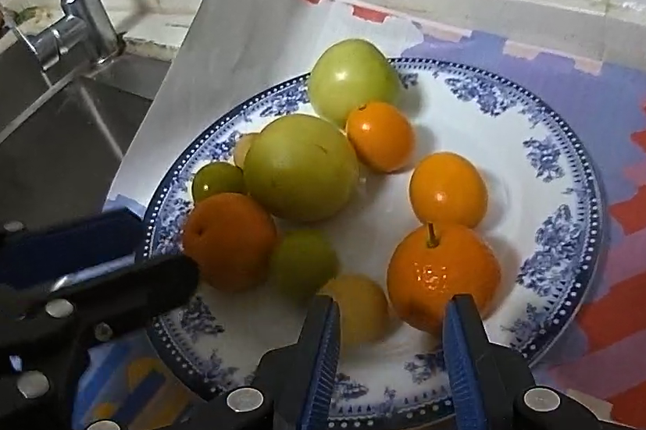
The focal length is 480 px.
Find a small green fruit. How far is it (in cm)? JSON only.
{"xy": [304, 262], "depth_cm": 18.1}
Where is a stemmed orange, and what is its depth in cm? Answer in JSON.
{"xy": [443, 277], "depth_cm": 15.7}
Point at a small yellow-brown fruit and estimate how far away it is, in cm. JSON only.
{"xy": [356, 307], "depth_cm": 16.7}
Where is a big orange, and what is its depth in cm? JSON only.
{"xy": [227, 239], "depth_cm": 18.3}
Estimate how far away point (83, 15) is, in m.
0.42
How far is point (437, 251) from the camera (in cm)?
16.0
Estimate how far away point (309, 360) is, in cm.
9.2
